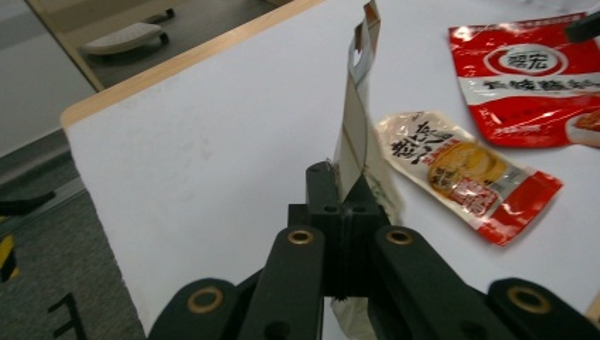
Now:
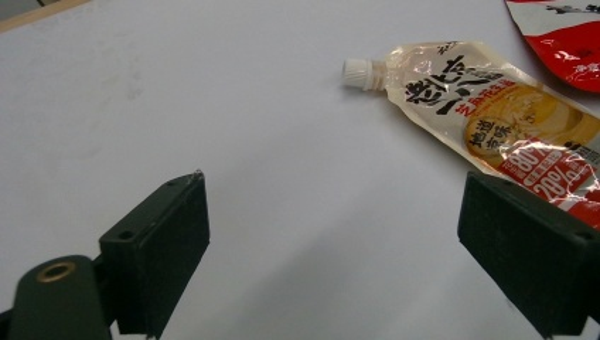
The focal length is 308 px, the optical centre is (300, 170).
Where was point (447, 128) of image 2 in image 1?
[418, 173]
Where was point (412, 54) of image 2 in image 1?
[395, 121]
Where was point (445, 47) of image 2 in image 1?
[416, 116]
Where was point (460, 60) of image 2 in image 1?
[426, 124]
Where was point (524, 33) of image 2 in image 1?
[468, 103]
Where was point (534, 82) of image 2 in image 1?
[473, 139]
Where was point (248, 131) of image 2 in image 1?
[290, 178]
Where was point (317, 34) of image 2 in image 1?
[329, 106]
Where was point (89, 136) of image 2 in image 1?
[183, 186]
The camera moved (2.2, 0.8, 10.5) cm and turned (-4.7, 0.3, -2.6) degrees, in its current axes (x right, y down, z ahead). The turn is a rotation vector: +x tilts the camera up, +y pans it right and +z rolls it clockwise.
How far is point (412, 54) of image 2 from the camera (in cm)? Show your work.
Same point in image 1: (395, 121)
Lens distortion: small
Without the rotation = (395, 121) rotated by (4.7, -0.3, 2.6) degrees = (397, 99)
Shift in y = 99 − 54 = 45 px
Pixels from centre = 99 − 170 = -71 px
Depth = (focal length × move down − pixels from centre × move ahead) / shift = (308 × 0.8 − (-71) × 10.5) / 45 = (246.4 − (-745.5)) / 45 = 991.9 / 45 = 22.0 cm
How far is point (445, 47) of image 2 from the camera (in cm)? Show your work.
Same point in image 1: (416, 116)
Lens distortion: small
Without the rotation = (416, 116) rotated by (4.7, -0.3, 2.6) degrees = (419, 95)
Shift in y = 95 − 47 = 48 px
Pixels from centre = 95 − 170 = -75 px
Depth = (focal length × move down − pixels from centre × move ahead) / shift = (308 × 0.8 − (-75) × 10.5) / 48 = (246.4 − (-787.5)) / 48 = 1033.9 / 48 = 21.5 cm
